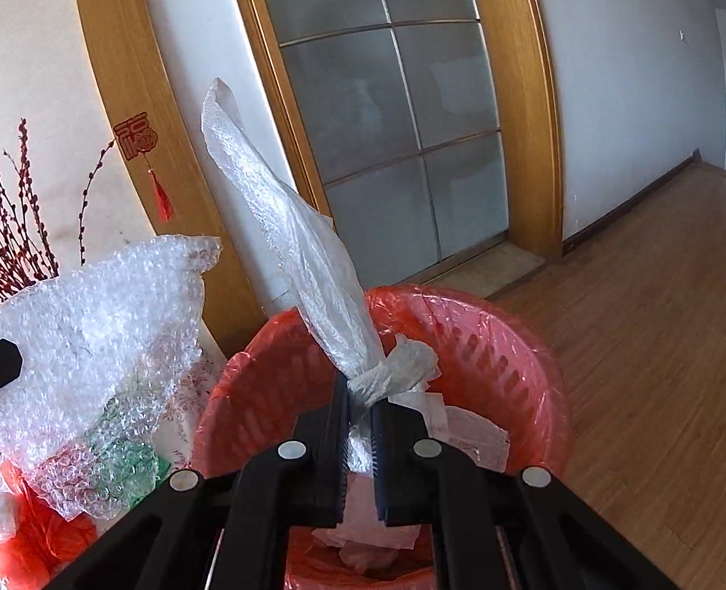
Input: Point [441, 54] closer than point [124, 169]?
Output: no
Input: Point [384, 169] closer than point [427, 255]?
Output: yes
Input: Point [595, 64] closer than point [339, 334]?
Output: no
